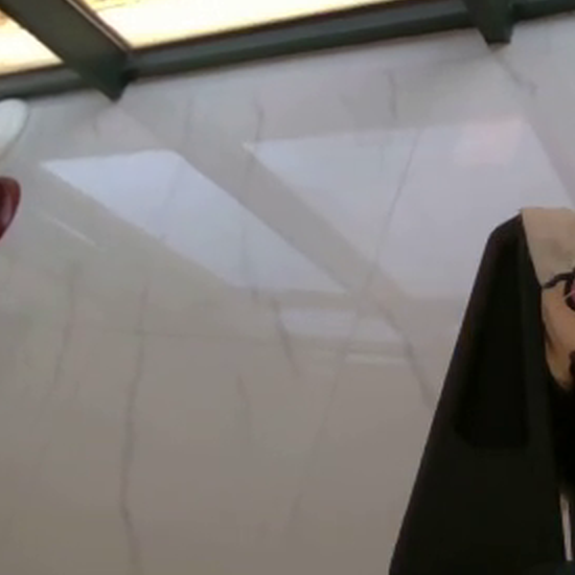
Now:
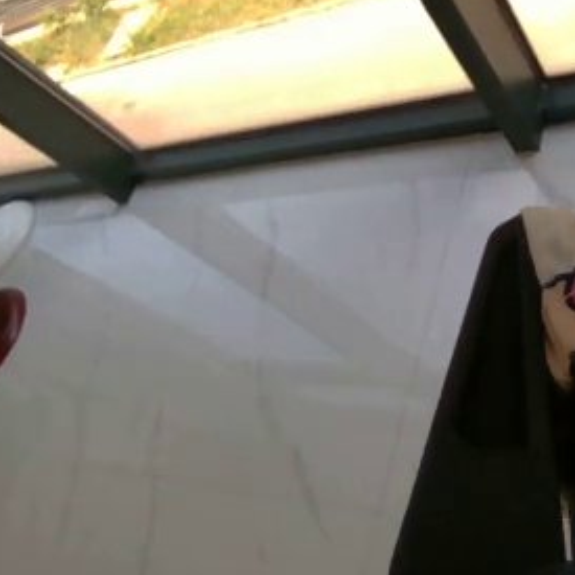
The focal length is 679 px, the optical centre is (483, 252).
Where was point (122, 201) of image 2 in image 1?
[114, 97]
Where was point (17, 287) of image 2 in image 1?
[12, 176]
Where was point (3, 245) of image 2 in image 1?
out of view
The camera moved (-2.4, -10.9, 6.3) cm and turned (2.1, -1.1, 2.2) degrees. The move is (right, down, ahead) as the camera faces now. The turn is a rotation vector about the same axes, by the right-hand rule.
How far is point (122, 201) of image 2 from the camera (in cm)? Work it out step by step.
In image 1: (114, 97)
Lens distortion: small
Without the rotation = (114, 97) rotated by (-2.1, 1.1, -2.2) degrees = (128, 138)
Parallax in y = 138 - 201 = -63 px
Pixels from centre = 138 - 252 = -114 px
Depth = (focal length · move down - pixels from centre · move ahead) / parallax = (679 · (-10.9) - (-114) · 6.3) / (-63) = (-7401.1 - (-718.2)) / (-63) = -6682.9 / (-63) = 106.1 cm
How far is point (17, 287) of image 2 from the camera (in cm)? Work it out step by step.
In image 1: (12, 176)
Lens distortion: small
Without the rotation = (12, 176) rotated by (-2.1, 1.1, -2.2) degrees = (30, 219)
Parallax in y = 219 - 287 = -68 px
Pixels from centre = 219 - 252 = -33 px
Depth = (focal length · move down - pixels from centre · move ahead) / parallax = (679 · (-10.9) - (-33) · 6.3) / (-68) = (-7401.1 - (-207.9)) / (-68) = -7193.2 / (-68) = 105.8 cm
